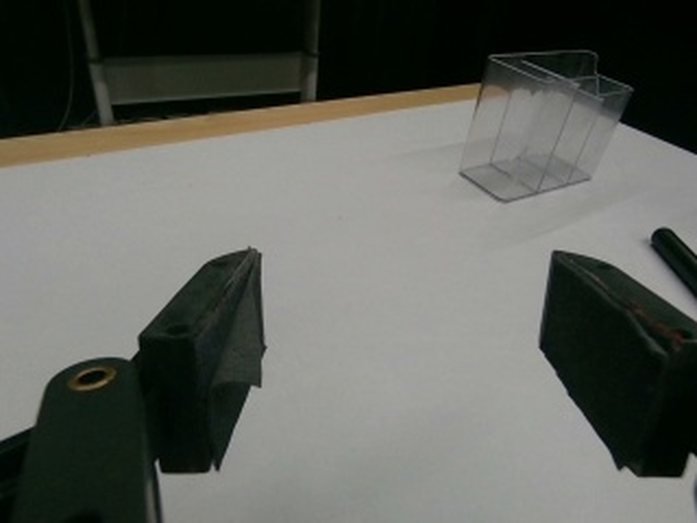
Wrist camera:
range to pixel (170, 181): 14.2 inches
nearest to cam (pixel (663, 463)|pixel (288, 489)): pixel (663, 463)
pixel (663, 463) ↔ pixel (288, 489) distance: 5.9 inches
pixel (75, 83) depth from viewpoint: 60.3 inches
distant one of pixel (86, 404), pixel (630, 219): pixel (630, 219)
depth reading for pixel (610, 219): 15.5 inches
line length pixel (630, 219) to pixel (86, 404): 17.2 inches
